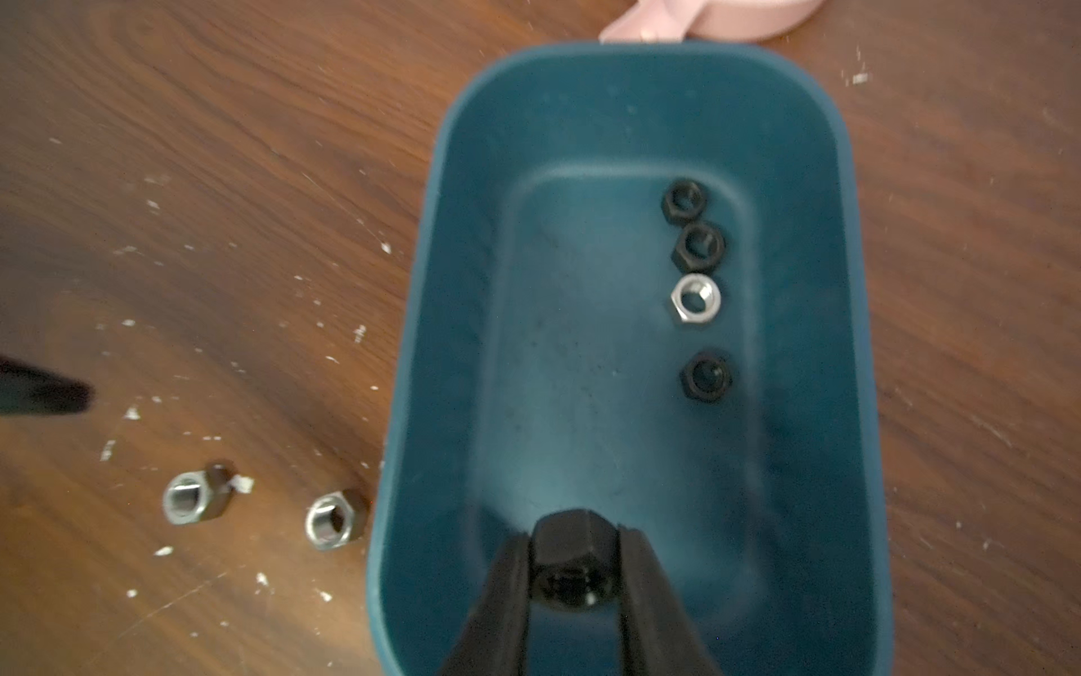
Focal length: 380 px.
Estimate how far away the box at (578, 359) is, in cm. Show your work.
Actual span ≈ 16.8 cm
Opposite edges: (399, 359), (872, 359)
Apparent span = 872 - 399 = 473 px
Distance = focal length · actual span / apparent span = 380 · 16.8 / 473 = 13.5 cm
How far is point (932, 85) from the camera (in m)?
0.227
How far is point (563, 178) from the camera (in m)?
0.223
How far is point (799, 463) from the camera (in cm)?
15.5
